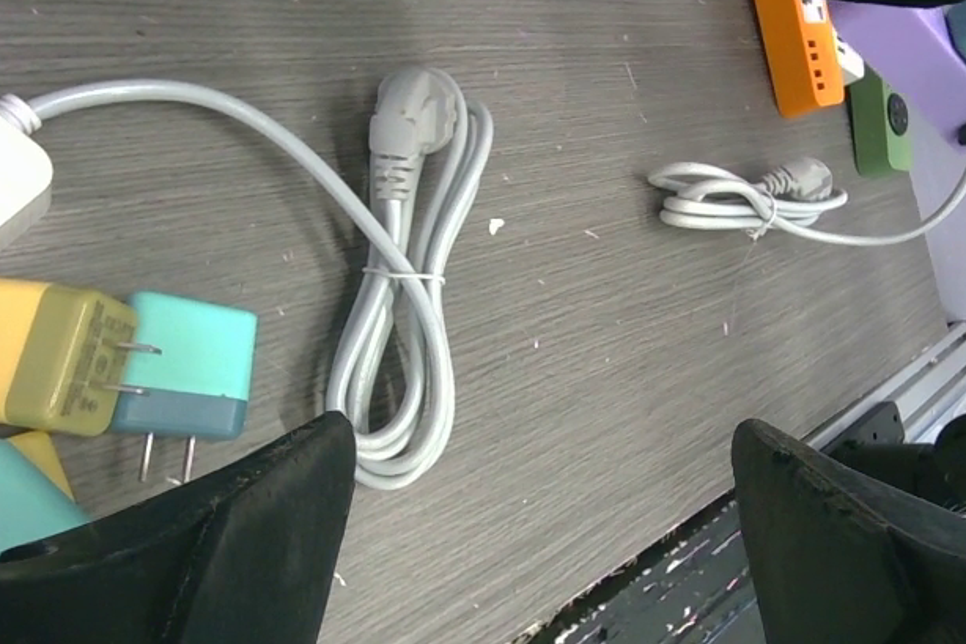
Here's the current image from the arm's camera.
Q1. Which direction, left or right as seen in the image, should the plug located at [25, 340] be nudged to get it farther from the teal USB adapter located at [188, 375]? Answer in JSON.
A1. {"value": "left"}

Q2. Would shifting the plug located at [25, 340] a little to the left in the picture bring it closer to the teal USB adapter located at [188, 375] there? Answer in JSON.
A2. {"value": "no"}

